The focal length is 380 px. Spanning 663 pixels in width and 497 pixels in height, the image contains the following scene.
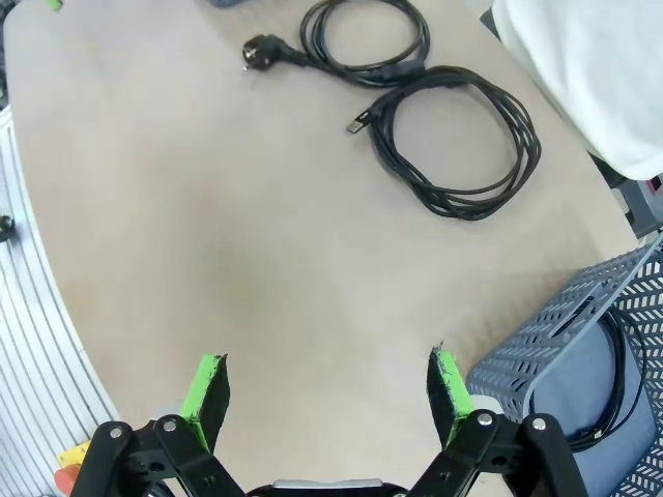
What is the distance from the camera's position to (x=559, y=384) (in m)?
0.324

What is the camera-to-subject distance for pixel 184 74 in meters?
0.363

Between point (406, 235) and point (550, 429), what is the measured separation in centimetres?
27.1

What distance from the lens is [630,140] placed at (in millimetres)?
320

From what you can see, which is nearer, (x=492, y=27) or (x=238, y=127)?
(x=238, y=127)

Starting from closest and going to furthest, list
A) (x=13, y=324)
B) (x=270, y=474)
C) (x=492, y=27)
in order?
(x=270, y=474) < (x=492, y=27) < (x=13, y=324)

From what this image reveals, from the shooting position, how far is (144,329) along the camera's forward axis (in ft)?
1.044

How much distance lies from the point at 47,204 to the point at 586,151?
641mm

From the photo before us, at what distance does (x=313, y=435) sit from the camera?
31.0 centimetres

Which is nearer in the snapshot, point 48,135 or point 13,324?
point 48,135

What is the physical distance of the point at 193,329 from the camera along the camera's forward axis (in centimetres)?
32.1

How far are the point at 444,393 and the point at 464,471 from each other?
0.037m

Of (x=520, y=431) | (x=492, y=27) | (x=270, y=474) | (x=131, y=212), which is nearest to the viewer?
(x=520, y=431)

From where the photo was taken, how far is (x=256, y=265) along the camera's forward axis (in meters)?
0.333

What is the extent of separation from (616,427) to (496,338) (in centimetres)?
19.2

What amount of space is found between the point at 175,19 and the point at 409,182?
35.8cm

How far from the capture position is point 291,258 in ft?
1.102

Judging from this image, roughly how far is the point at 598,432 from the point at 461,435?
380mm

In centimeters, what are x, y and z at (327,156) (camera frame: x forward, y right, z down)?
(35.3, -0.4, -9.7)

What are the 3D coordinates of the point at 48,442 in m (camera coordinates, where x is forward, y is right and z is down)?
(0.412, -0.445, 0.292)

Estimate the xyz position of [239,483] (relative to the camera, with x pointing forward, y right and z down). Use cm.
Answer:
(29.9, -8.6, 21.2)

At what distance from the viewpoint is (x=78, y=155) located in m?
0.343

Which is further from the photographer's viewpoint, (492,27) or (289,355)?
(492,27)
